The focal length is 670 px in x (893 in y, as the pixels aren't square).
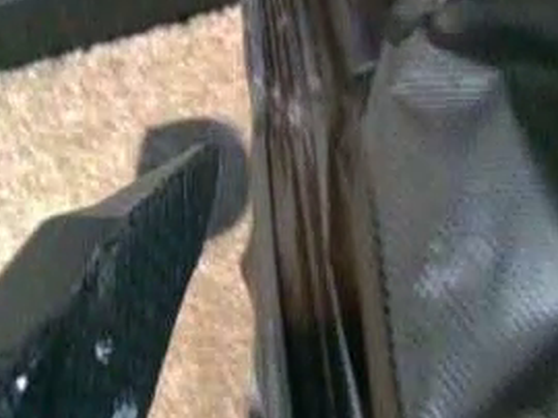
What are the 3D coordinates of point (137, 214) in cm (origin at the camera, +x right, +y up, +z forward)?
(-2.0, -0.1, 10.7)

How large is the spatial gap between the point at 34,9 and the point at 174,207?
1.046 ft

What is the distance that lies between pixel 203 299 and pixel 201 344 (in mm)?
19

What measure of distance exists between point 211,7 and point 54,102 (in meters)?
0.10

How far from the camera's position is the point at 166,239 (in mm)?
113

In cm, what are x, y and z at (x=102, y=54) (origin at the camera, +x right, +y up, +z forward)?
(-10.2, 7.0, 43.2)

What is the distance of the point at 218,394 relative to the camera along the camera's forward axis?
1.201ft

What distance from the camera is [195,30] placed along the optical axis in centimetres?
43.8

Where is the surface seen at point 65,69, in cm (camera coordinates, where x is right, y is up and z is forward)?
(-12.2, 6.2, 42.9)

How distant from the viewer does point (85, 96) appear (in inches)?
16.68

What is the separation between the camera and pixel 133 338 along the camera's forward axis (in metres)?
0.10

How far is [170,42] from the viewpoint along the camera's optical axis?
435mm

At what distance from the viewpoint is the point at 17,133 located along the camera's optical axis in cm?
41.6

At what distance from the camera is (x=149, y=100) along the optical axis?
42.3 centimetres

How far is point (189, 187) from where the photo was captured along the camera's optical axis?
4.78 inches
